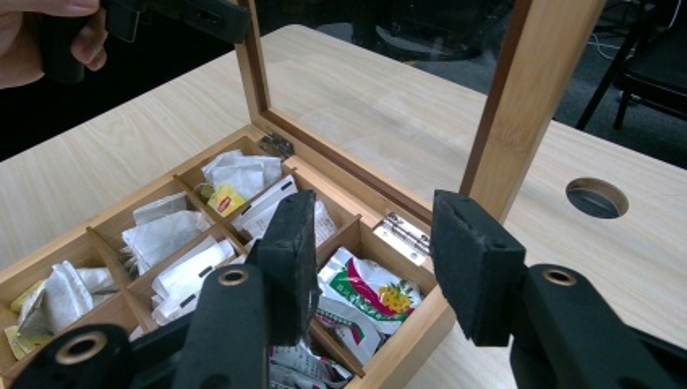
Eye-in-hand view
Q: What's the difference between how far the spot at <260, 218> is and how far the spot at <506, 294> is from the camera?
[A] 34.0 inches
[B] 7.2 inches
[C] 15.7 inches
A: [B]
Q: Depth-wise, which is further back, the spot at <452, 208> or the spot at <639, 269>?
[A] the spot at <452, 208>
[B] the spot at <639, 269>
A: [B]
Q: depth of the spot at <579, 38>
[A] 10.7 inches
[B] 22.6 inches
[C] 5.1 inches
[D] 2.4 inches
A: [C]
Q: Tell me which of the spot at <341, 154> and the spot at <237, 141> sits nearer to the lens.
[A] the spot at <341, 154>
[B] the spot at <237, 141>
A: [A]
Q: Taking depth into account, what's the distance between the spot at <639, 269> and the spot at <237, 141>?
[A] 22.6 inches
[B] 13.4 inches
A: [B]
